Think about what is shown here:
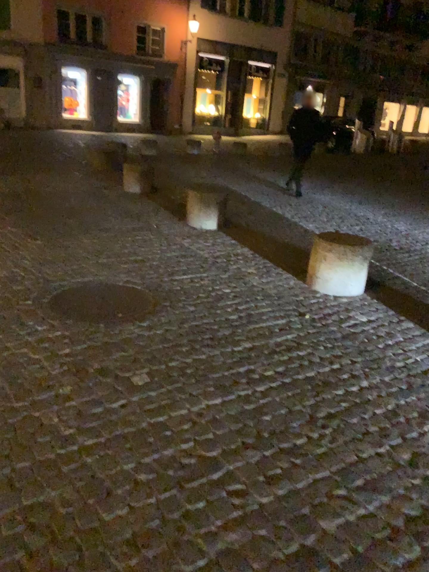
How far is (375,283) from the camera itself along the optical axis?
166 inches

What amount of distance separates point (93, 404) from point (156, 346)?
656 mm

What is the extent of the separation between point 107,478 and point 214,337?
4.35 ft

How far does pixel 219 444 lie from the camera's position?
205cm

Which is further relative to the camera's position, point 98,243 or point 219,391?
point 98,243

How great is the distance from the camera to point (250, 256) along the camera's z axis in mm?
4789

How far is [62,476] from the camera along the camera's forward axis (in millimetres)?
1805

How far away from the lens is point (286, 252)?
4.89m

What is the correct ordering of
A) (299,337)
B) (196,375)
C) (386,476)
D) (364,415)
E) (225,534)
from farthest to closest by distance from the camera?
(299,337)
(196,375)
(364,415)
(386,476)
(225,534)

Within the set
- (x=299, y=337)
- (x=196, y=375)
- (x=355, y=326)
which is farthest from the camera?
(x=355, y=326)

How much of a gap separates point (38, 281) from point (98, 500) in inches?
89.0

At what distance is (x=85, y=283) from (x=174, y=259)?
40.8 inches

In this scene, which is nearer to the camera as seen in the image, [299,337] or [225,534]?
[225,534]

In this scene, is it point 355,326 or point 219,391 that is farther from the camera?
point 355,326

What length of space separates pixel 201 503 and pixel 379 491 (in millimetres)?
717

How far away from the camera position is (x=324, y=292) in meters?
3.94

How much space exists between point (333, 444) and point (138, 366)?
1090mm

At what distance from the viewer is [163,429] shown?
212 cm

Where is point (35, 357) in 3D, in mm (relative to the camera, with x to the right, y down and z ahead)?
(-972, 425, 2600)

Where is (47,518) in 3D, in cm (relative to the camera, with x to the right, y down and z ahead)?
(-57, 82, 163)

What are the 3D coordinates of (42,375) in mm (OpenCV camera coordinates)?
(-878, 491, 2441)

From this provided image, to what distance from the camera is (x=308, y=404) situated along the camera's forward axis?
2.42 m

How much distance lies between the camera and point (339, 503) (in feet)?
5.91
